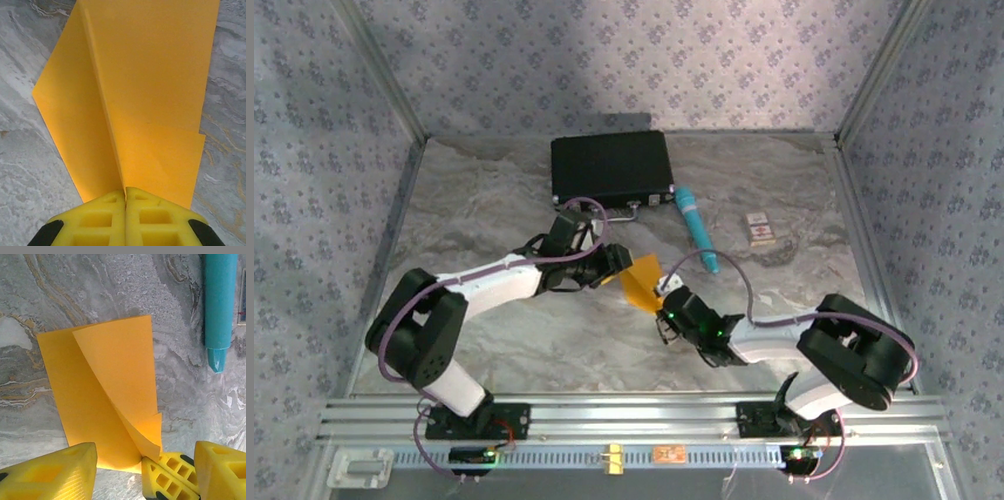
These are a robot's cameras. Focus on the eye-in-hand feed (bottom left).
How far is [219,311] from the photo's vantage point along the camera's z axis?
229 mm

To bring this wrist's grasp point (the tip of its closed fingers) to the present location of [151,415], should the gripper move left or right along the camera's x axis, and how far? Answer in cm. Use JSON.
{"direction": "right", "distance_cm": 2.1}

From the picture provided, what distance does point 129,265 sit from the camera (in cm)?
16.3

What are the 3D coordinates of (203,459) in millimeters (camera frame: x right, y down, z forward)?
(32, 33, 78)

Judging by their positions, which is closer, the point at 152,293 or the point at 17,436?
the point at 17,436

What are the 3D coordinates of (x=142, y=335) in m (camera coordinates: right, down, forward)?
(0.018, -0.038, 0.183)

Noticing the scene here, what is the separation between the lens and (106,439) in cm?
17.6

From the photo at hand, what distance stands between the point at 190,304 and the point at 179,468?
180 mm

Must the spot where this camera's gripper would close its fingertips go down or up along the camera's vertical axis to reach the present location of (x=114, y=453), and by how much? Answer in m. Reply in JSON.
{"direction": "down", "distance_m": 0.034}

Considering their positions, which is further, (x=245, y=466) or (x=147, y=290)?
(x=147, y=290)

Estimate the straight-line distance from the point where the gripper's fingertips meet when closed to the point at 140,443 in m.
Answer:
0.104

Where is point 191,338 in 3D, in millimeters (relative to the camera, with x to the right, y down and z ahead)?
(84, -47, 240)

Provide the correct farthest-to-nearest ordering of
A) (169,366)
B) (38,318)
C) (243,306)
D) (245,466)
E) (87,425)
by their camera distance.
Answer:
(243,306) > (169,366) > (87,425) > (38,318) > (245,466)

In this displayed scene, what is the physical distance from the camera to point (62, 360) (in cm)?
14.0

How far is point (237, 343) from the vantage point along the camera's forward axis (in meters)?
0.340

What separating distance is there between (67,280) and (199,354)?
0.622 ft

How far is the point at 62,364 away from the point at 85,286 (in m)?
0.057

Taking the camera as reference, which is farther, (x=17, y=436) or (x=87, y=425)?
(x=87, y=425)

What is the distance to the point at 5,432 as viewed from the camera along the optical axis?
0.411 ft

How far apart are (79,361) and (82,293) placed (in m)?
0.047

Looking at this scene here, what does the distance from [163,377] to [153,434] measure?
0.062m

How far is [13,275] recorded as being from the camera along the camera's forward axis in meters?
0.115

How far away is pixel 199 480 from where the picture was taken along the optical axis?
85 mm

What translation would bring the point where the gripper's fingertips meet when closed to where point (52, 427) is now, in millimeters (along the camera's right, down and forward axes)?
(-59, 0, 51)

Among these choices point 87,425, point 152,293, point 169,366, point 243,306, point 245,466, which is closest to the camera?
point 245,466

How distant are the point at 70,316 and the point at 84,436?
0.297 feet

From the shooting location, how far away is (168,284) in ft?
0.649
